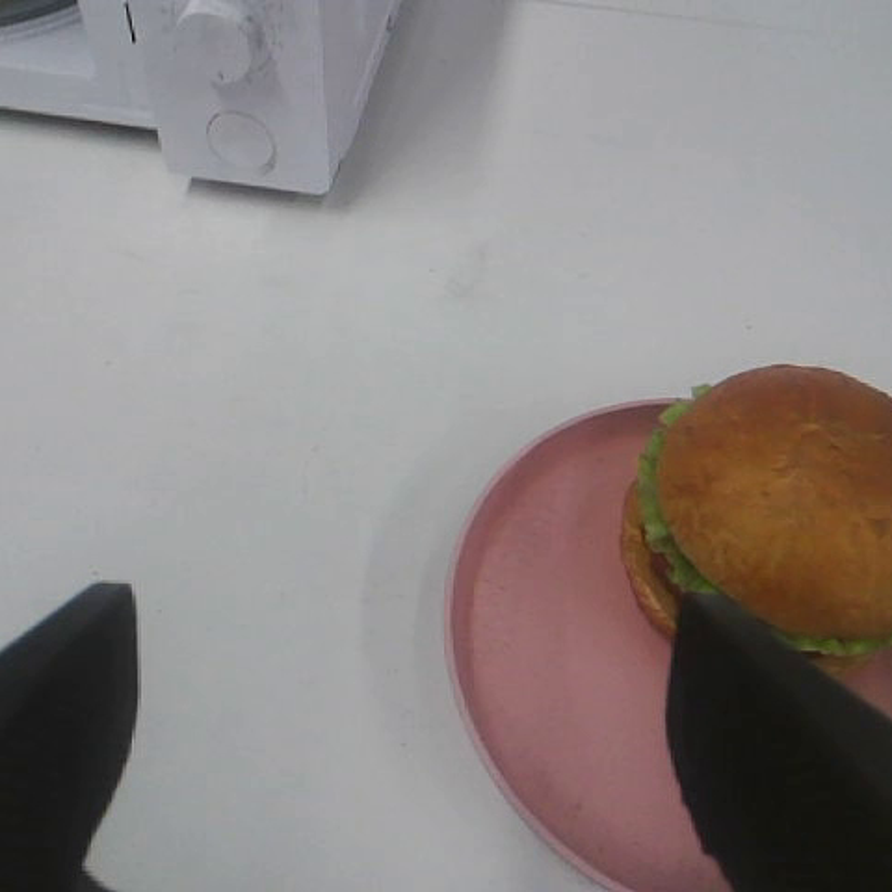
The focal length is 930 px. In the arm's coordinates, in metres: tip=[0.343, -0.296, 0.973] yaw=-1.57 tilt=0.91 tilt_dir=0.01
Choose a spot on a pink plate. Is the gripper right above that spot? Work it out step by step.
Pink plate: pixel (564, 651)
Going straight down, the gripper lands at: (407, 861)
Error right in the picture ~ 0.062 m
Error up in the picture ~ 0.074 m
Picture right, in the arm's axes = (cos(yaw), sin(yaw)) = (cos(-1.57), sin(-1.57)) = (0.001, -1.000)
Picture up, in the arm's axes = (-sin(yaw), cos(yaw)) = (1.000, 0.001)
Move = error right * picture right + error up * picture up = 0.062 * (0.001, -1.000) + 0.074 * (1.000, 0.001) = (0.074, -0.062) m
Goal = tip + move = (0.343, -0.296) + (0.074, -0.062) = (0.417, -0.358) m
Distance to move = sqrt(0.074**2 + (-0.062)**2) = 0.097 m
Lined up (within 0.02 m)? 0.097 >= 0.02, so no
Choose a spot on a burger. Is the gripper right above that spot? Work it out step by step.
Burger: pixel (800, 504)
Going straight down, the gripper lands at: (407, 861)
Error right in the picture ~ 0.126 m
Error up in the picture ~ 0.095 m
Picture right, in the arm's axes = (cos(yaw), sin(yaw)) = (cos(-1.57), sin(-1.57)) = (0.001, -1.000)
Picture up, in the arm's axes = (-sin(yaw), cos(yaw)) = (1.000, 0.001)
Move = error right * picture right + error up * picture up = 0.126 * (0.001, -1.000) + 0.095 * (1.000, 0.001) = (0.095, -0.126) m
Goal = tip + move = (0.343, -0.296) + (0.095, -0.126) = (0.438, -0.422) m
Distance to move = sqrt(0.095**2 + (-0.126)**2) = 0.158 m
Lined up (within 0.02 m)? 0.158 >= 0.02, so no
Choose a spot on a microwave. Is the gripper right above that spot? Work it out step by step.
Microwave: pixel (266, 93)
Going straight down, the gripper lands at: (407, 861)
Error right in the picture ~ -0.070 m
Error up in the picture ~ 0.341 m
Picture right, in the arm's axes = (cos(yaw), sin(yaw)) = (cos(-1.57), sin(-1.57)) = (0.001, -1.000)
Picture up, in the arm's axes = (-sin(yaw), cos(yaw)) = (1.000, 0.001)
Move = error right * picture right + error up * picture up = -0.070 * (0.001, -1.000) + 0.341 * (1.000, 0.001) = (0.341, 0.070) m
Goal = tip + move = (0.343, -0.296) + (0.341, 0.070) = (0.684, -0.226) m
Distance to move = sqrt(0.341**2 + 0.070**2) = 0.348 m
Lined up (within 0.02 m)? 0.348 >= 0.02, so no
